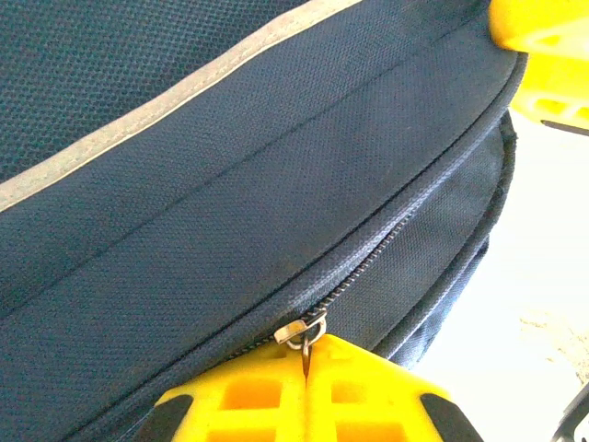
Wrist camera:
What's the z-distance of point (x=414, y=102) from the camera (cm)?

9.4 cm or so.

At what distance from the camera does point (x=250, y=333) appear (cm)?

Point (x=250, y=333) sits about 6.9 cm away.

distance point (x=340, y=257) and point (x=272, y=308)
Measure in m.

Roughly 0.017 m.

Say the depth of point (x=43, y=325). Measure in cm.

It's about 7.6 cm away.

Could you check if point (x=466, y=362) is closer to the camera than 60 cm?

Yes.

